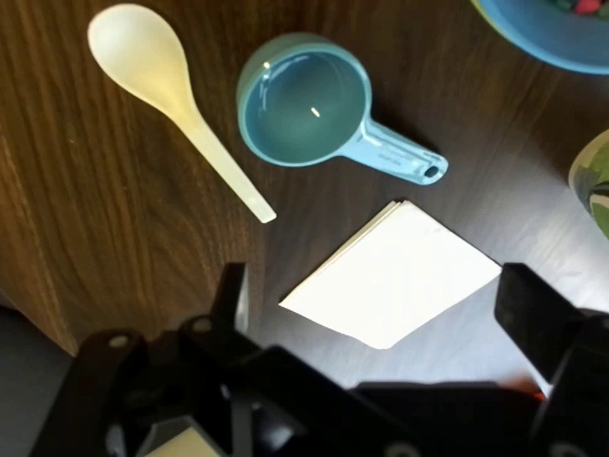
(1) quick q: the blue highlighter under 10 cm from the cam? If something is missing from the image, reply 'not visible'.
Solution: not visible
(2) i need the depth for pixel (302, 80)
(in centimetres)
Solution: The camera is 21.5 cm from pixel (302, 80).
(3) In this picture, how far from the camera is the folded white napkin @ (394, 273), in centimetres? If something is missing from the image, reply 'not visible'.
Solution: It's about 35.1 cm away.
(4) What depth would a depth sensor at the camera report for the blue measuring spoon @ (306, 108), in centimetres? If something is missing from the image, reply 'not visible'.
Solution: About 22.5 cm.
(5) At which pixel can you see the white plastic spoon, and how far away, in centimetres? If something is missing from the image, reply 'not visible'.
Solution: (147, 58), 20.7 cm
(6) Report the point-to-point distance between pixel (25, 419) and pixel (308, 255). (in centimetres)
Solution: They're about 115.7 cm apart.
